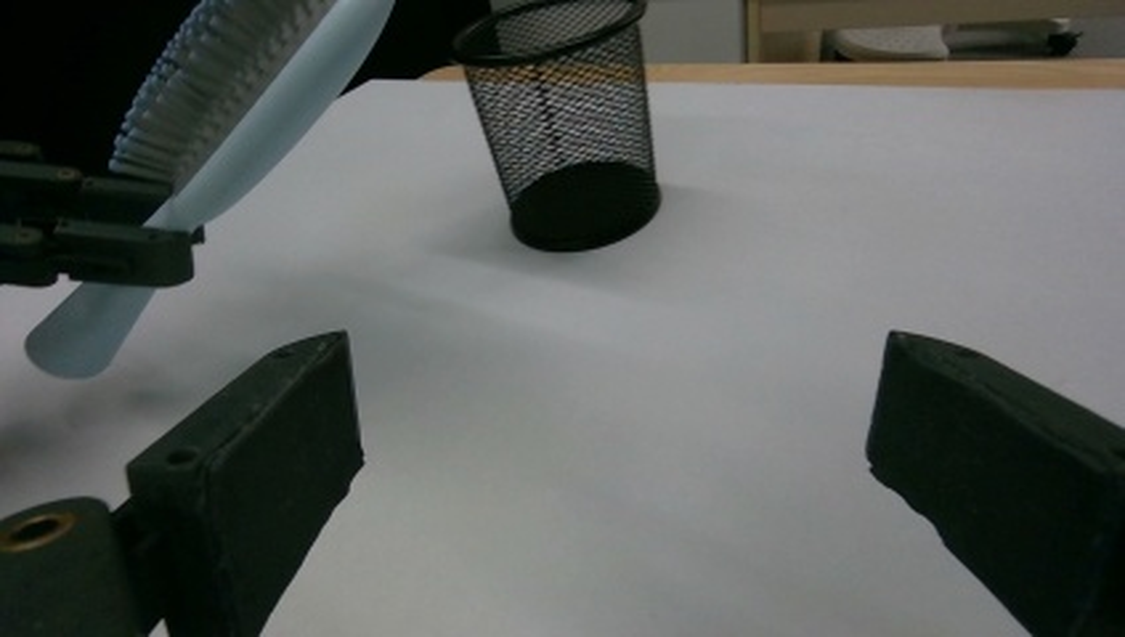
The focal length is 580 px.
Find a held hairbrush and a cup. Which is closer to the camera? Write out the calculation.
Held hairbrush: pixel (218, 147), depth ≈ 20.0 cm
Cup: pixel (569, 126), depth ≈ 24.6 cm
Compare the depths: 20.0 < 24.6
Closer: held hairbrush
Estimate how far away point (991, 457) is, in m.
0.07
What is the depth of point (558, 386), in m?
0.22
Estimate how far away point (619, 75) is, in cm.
24.3
